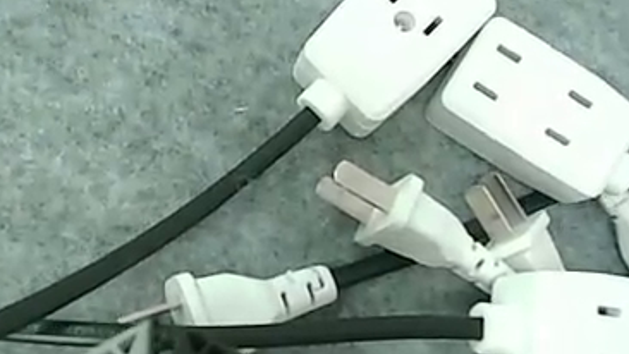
what is distance between the double socket at [535, 112] and the three-hole socket at [403, 23]
Round it. Answer: about 4 centimetres
between the flat socket at [595, 341] and the three-hole socket at [403, 23] which is further from camera Answer: the three-hole socket
Farther one, the small white plug at [238, 299] or the double socket at [535, 112]? Answer: the double socket
the small white plug at [238, 299] how wide
Round it. Answer: about 1 centimetre
How much distance separates the camera from the two-prong plug at [404, 213]? Round it. Answer: about 18 centimetres
Distance of the small white plug at [238, 299] relative to the two-prong plug at [404, 213]? Round it. Answer: about 4 centimetres
